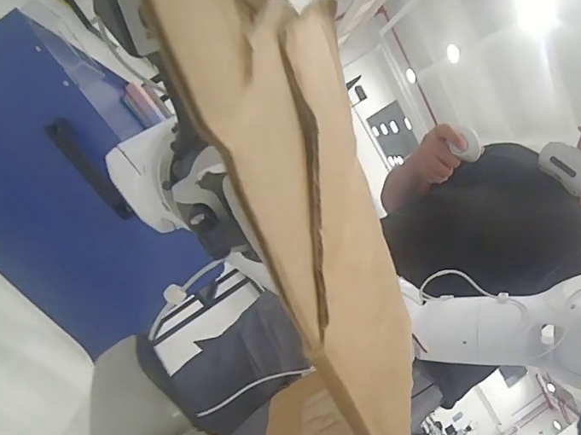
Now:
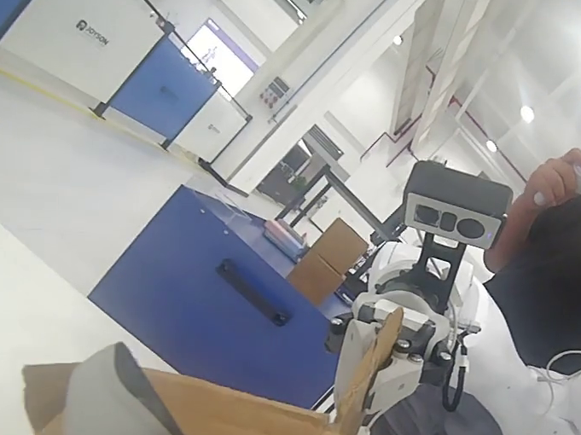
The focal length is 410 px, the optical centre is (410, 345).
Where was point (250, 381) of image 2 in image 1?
[79, 279]
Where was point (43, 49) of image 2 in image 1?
out of view
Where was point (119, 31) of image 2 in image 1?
out of view
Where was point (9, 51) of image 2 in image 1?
out of view
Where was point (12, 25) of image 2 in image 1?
out of view
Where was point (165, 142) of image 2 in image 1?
out of view
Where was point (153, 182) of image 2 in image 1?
out of view
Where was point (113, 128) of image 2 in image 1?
out of view
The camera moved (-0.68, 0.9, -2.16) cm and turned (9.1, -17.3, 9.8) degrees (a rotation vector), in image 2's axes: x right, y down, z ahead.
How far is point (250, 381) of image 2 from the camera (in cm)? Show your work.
In image 1: (79, 279)
Lens distortion: too large to triangulate
Estimated depth: about 67.8 cm
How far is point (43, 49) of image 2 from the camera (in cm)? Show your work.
In image 1: out of view, so can't triangulate
Estimated depth: about 287.5 cm
